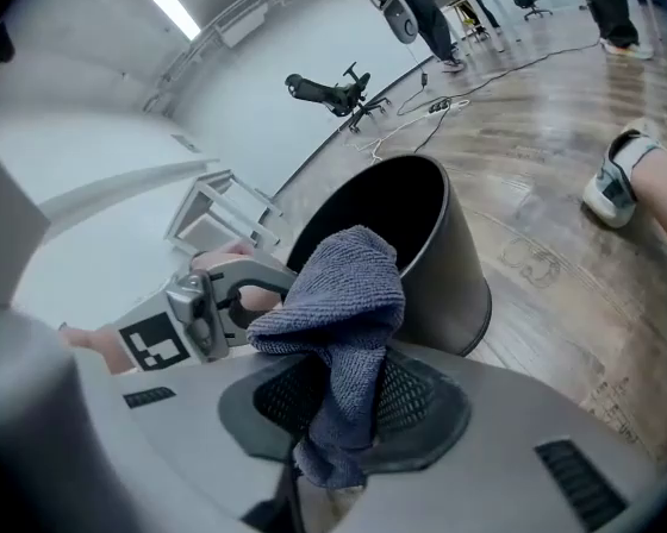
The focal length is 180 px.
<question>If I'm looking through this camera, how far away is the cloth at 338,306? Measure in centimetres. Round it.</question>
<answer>7 cm</answer>
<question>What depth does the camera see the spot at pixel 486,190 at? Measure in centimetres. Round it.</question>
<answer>32 cm</answer>
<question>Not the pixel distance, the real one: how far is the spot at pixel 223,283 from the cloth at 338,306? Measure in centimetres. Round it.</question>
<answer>15 cm</answer>
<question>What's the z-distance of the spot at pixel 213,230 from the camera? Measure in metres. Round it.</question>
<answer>1.87 m</answer>
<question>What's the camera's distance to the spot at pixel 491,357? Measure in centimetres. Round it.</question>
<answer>20 cm</answer>
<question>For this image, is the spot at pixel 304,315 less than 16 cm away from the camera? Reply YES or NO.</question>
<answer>YES</answer>
